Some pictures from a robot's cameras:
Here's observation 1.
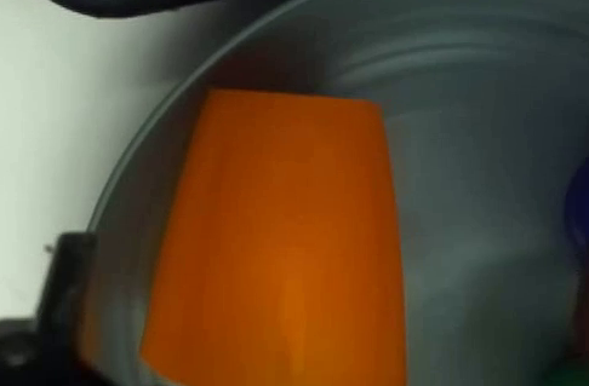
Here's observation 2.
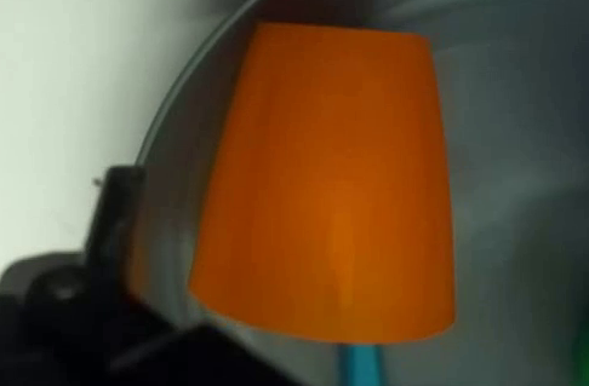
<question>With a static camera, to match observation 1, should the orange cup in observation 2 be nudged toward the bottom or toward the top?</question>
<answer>toward the bottom</answer>
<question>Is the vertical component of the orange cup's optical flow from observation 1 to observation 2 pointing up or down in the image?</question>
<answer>up</answer>
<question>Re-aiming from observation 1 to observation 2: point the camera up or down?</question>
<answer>down</answer>
